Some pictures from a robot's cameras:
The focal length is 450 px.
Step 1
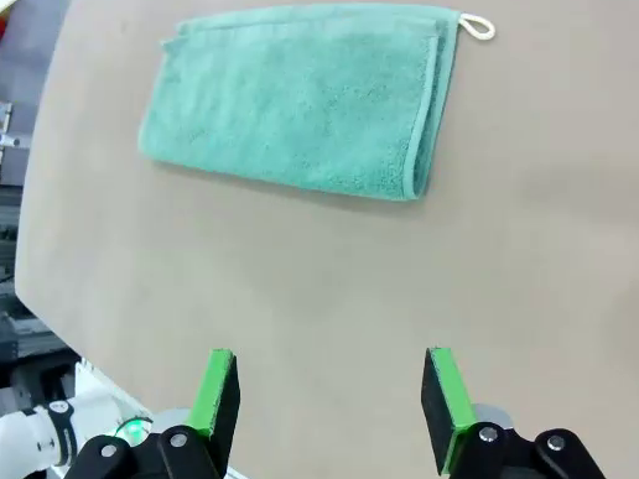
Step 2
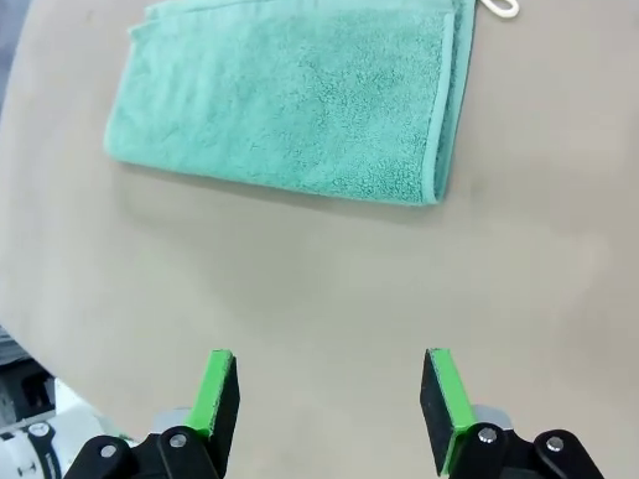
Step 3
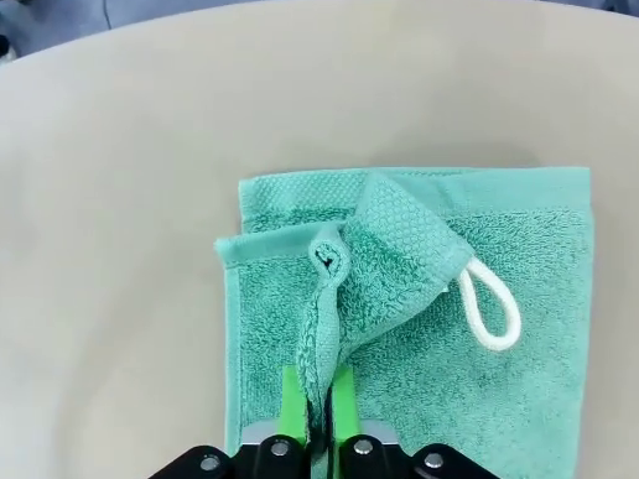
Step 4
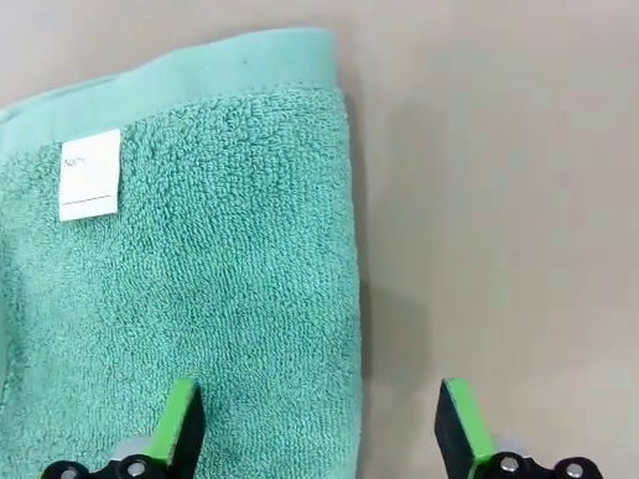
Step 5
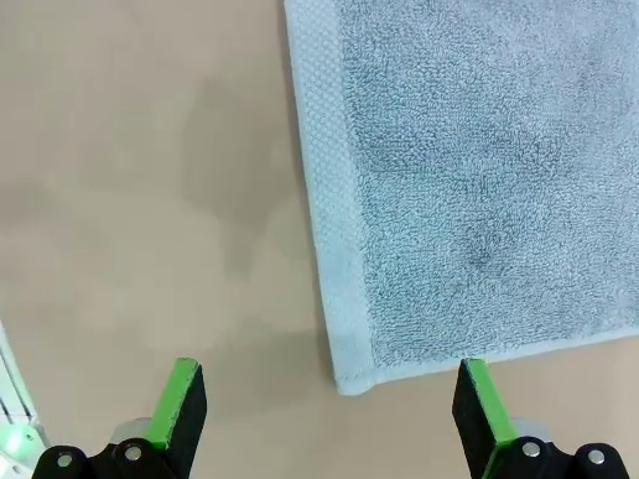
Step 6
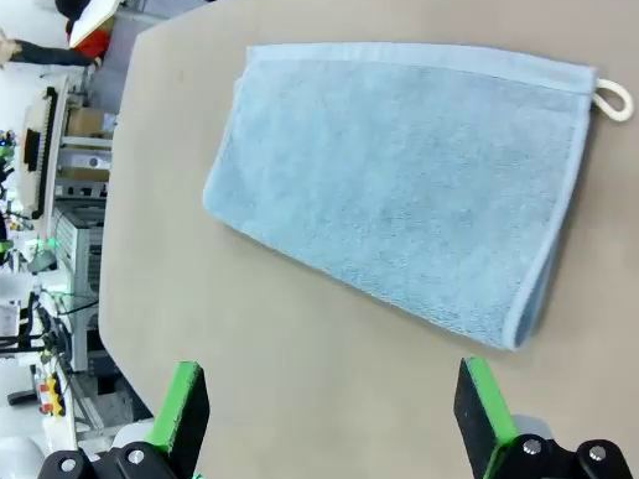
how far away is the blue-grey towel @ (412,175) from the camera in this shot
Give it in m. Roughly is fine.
Approximately 0.30m

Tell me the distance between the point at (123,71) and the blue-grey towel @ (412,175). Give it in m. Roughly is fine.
Approximately 3.90m

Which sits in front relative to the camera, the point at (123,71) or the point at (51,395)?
The point at (51,395)

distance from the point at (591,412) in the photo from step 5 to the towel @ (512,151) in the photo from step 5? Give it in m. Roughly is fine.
Approximately 0.17m

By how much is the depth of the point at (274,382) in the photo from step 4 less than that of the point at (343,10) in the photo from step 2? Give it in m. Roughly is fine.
0.18m

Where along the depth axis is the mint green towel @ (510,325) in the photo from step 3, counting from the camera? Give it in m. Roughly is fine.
Approximately 0.16m

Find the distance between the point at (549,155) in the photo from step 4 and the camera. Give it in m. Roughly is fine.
Approximately 0.14m

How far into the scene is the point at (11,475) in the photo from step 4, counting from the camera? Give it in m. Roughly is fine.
Approximately 0.13m

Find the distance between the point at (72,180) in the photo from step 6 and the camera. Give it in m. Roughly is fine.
Approximately 2.96m

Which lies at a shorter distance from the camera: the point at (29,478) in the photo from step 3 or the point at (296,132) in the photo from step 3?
The point at (296,132) in the photo from step 3

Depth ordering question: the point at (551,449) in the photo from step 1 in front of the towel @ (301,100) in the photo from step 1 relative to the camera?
Yes

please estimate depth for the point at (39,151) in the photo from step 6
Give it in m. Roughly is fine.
Approximately 1.40m

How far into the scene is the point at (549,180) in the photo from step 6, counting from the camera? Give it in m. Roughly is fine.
Approximately 0.23m

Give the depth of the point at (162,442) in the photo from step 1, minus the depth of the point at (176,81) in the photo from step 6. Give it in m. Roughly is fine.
-0.48m

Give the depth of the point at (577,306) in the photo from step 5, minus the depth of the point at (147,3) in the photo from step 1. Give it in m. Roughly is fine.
-0.36m

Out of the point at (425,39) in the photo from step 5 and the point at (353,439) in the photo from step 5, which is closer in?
The point at (425,39) in the photo from step 5

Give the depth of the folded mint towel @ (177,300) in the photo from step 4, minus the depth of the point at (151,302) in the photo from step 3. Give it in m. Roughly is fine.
-0.10m

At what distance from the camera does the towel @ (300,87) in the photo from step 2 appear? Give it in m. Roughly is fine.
Approximately 0.34m

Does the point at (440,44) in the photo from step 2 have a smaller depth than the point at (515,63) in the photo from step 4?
No

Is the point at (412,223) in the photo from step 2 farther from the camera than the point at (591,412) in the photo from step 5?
Yes

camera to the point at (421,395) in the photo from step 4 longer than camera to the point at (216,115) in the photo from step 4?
Yes

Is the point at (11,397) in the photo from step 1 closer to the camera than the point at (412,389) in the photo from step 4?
No

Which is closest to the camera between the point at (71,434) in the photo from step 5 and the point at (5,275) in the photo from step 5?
The point at (5,275) in the photo from step 5

